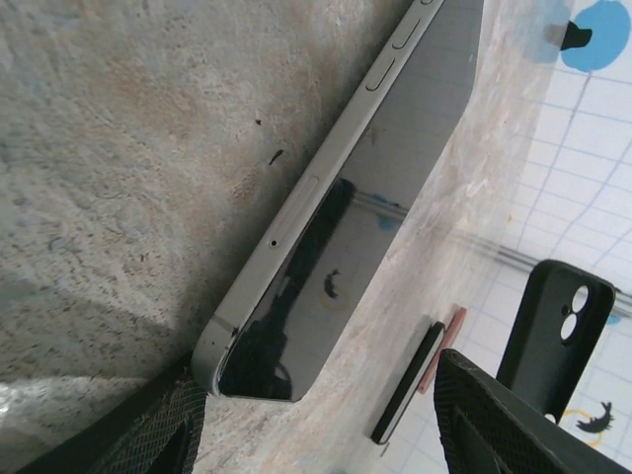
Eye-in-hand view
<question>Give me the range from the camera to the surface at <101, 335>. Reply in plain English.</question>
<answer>Depth: 0.069 metres.</answer>
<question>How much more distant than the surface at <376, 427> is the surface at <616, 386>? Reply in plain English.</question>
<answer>About 0.412 metres.</answer>
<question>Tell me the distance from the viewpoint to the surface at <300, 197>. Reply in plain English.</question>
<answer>Roughly 0.090 metres.</answer>
